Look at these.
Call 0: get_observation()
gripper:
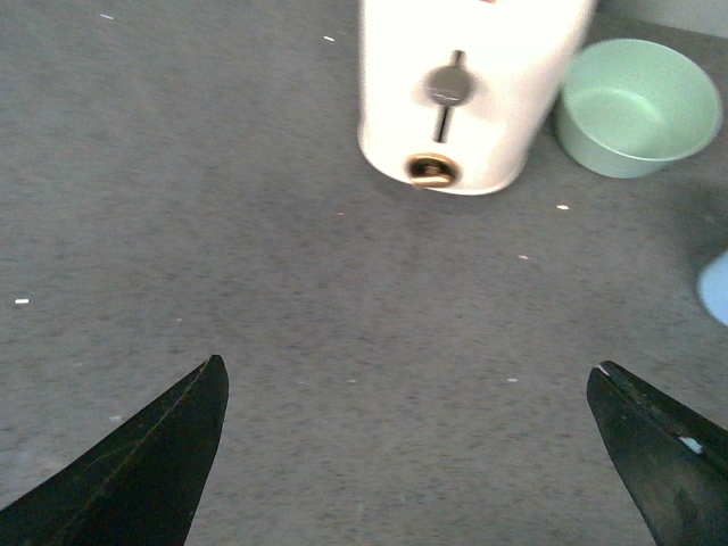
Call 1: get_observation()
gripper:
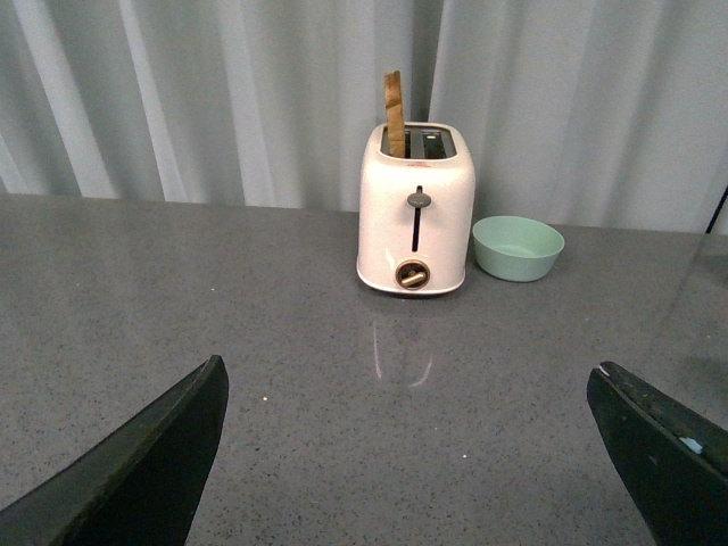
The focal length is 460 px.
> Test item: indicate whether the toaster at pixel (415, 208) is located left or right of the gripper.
Right.
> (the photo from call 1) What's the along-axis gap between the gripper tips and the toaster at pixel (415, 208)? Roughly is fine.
About 0.38m.
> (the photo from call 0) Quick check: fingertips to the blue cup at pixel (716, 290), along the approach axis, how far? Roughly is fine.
About 0.20m.
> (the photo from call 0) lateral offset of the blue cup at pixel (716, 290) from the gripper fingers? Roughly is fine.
0.24m to the right.
